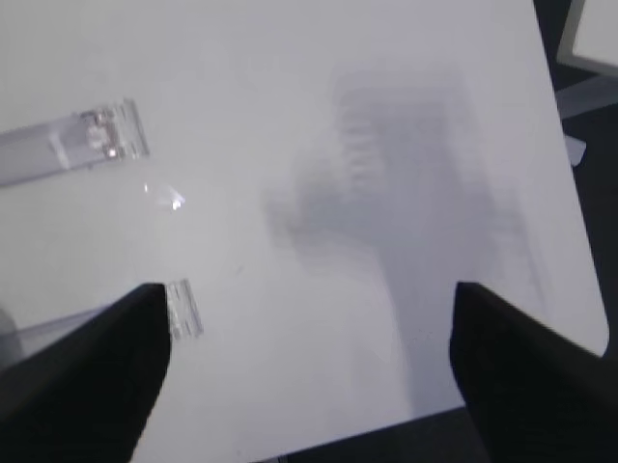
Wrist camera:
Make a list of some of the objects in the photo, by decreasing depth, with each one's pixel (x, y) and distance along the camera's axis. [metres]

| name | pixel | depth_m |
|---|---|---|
| clear plastic piece | [185, 322] | 0.310 |
| clear plastic piece | [112, 131] | 0.300 |

